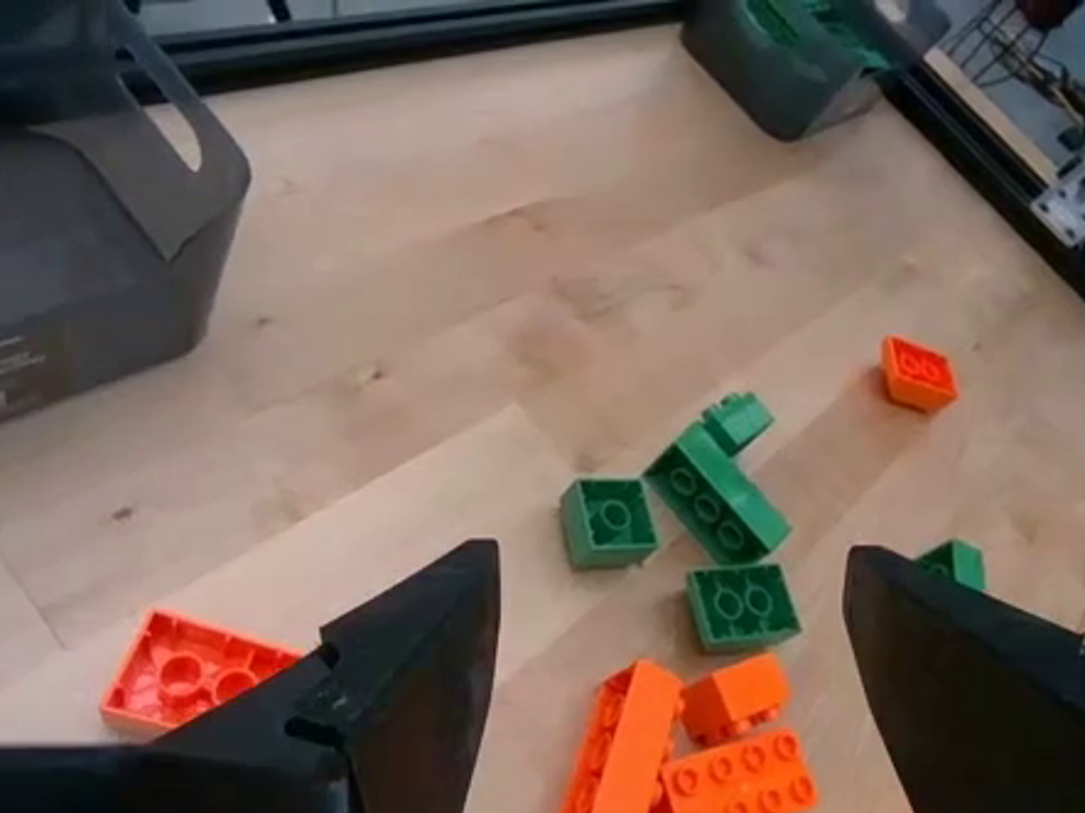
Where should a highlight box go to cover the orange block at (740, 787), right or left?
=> right
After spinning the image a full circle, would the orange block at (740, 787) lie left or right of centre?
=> right
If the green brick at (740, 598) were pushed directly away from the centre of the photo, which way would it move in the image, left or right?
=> right
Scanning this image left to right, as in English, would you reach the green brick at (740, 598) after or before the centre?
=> after
